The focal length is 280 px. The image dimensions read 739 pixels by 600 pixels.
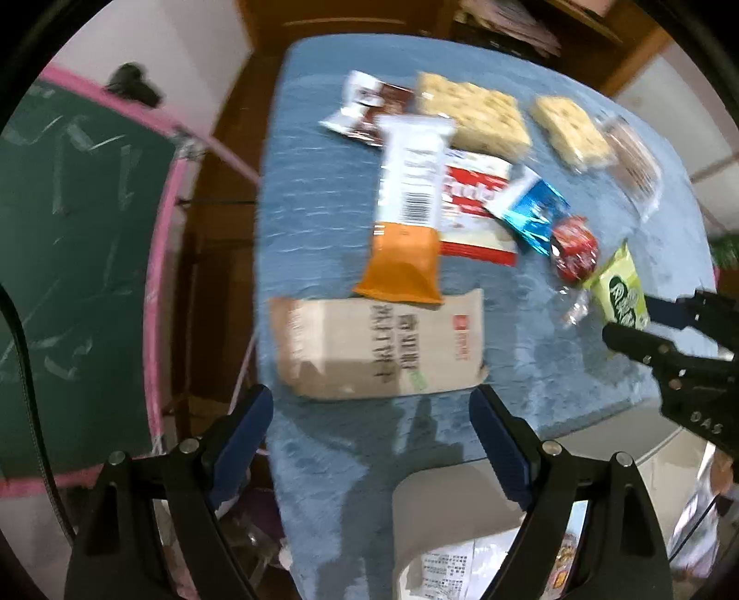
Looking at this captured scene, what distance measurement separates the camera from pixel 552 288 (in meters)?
0.179

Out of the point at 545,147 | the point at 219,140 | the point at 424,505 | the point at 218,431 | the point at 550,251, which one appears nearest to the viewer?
the point at 218,431

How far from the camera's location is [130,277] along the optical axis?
0.273 metres

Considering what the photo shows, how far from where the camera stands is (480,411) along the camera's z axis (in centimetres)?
9.8

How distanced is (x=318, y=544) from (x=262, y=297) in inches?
7.50

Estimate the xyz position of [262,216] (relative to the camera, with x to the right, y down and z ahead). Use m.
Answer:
(-0.072, -0.067, 0.177)

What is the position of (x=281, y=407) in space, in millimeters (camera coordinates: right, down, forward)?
(-55, 60, 169)

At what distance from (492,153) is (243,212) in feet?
2.866

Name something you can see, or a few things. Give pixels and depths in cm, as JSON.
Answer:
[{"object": "brown paper packet", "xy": [378, 346], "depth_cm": 16.0}]

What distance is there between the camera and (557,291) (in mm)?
179

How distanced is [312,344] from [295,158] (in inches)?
5.24

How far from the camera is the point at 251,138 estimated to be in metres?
0.871

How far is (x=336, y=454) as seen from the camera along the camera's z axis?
0.551ft

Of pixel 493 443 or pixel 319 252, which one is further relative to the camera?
pixel 319 252

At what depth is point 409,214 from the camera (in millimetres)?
153

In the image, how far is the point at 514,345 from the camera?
176 mm

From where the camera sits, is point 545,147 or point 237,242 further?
point 237,242

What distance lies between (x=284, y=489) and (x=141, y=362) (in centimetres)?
28.8
